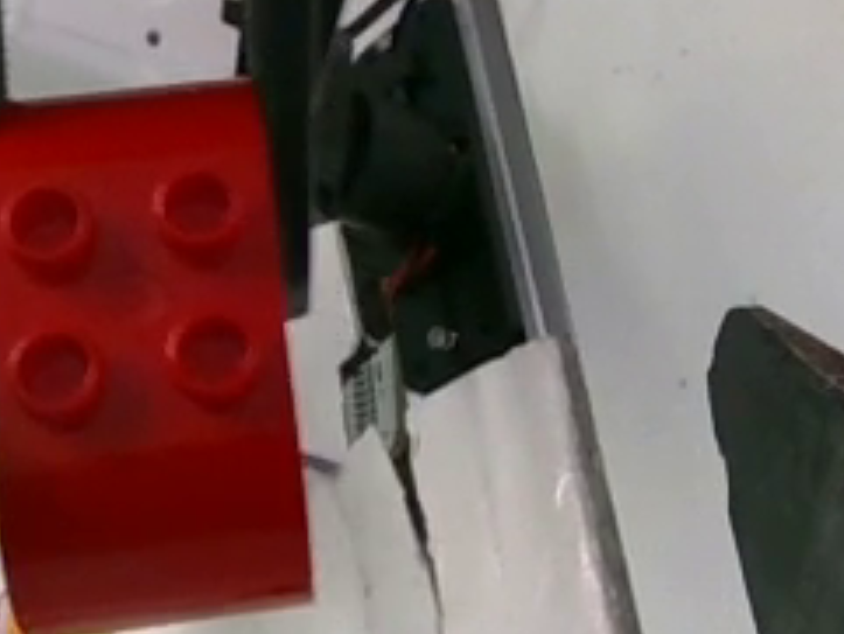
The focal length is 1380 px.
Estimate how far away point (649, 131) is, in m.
0.577
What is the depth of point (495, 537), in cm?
57.5
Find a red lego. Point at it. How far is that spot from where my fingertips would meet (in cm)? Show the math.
Where the fingertips would meet: at (314, 329), depth: about 14.9 cm
Red lego: at (131, 253), depth: about 14.8 cm
Forward = object depth - fingertip depth = 14.8 - 14.9 = -0.1 cm
Right of the fingertips: about -2.0 cm
Down from the fingertips: about -0.8 cm
Straight-line distance = sqrt(forward^2 + right^2 + down^2) = sqrt((-0.1)^2 + (-2.0)^2 + (-0.8)^2) = 2.2 cm
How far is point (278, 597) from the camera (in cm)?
14.4
